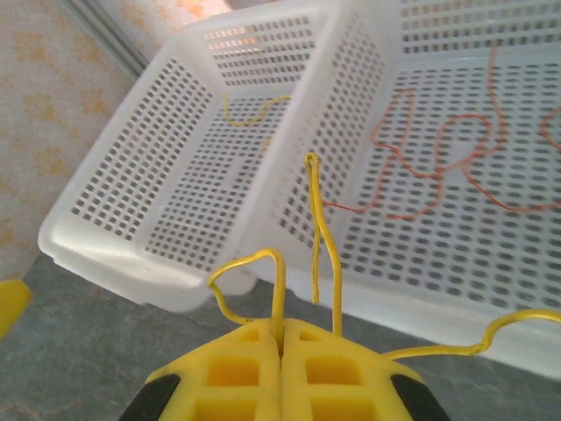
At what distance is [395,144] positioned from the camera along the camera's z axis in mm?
363

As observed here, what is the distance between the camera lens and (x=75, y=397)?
0.38m

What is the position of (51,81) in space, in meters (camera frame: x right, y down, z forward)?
(-0.401, -0.218, 0.585)

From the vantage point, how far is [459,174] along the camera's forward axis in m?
0.32

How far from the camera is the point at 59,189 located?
0.62m

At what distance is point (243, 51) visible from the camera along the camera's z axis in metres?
0.46

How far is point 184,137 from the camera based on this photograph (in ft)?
1.60

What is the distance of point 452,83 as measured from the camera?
0.37 metres

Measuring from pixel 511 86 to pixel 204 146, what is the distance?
0.37m

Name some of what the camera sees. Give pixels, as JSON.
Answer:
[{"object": "yellow wire", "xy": [319, 224]}]

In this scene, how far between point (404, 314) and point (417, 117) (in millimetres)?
248

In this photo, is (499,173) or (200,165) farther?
(200,165)

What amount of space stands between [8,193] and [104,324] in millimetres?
321

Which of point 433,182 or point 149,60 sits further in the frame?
point 149,60

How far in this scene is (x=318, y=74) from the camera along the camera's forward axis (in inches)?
12.24

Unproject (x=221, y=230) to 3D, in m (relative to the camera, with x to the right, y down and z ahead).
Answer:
(-0.072, 0.026, 0.395)

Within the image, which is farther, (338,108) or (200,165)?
(200,165)

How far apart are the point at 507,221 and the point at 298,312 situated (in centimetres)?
19.7
